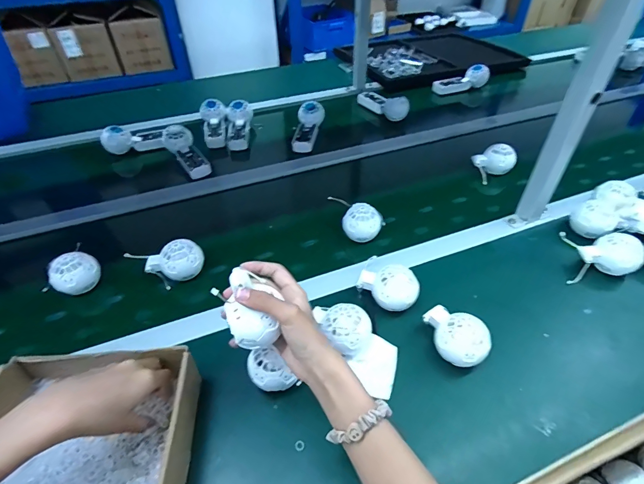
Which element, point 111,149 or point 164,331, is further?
point 111,149

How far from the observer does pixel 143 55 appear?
7.033 ft

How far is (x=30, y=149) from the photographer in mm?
906

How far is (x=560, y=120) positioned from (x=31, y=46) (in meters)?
2.509

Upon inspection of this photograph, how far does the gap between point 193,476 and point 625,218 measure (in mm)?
722

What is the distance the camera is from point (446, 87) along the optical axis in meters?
1.047

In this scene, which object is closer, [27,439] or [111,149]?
[27,439]

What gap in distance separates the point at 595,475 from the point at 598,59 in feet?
1.997

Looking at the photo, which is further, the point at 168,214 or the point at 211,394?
the point at 168,214

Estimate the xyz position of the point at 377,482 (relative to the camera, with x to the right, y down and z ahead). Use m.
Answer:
(0.050, 0.216, 0.331)

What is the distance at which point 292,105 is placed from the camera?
3.456ft

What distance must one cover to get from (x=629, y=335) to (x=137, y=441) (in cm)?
63.2

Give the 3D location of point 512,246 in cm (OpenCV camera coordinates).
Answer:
(30.8, 0.7, 59.9)

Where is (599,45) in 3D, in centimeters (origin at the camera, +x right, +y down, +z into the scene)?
(35.1, -24.8, 46.7)

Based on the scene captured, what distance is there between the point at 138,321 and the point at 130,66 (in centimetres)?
212.2

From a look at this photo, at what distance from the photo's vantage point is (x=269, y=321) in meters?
0.357

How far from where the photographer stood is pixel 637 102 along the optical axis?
5.438ft

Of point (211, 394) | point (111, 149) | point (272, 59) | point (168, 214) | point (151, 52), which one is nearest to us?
point (211, 394)

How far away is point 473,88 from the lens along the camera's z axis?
108.2cm

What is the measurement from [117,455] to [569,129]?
712 millimetres

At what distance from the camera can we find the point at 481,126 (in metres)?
0.914

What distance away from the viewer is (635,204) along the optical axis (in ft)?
2.010

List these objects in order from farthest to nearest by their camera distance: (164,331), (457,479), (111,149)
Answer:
(111,149) > (164,331) > (457,479)
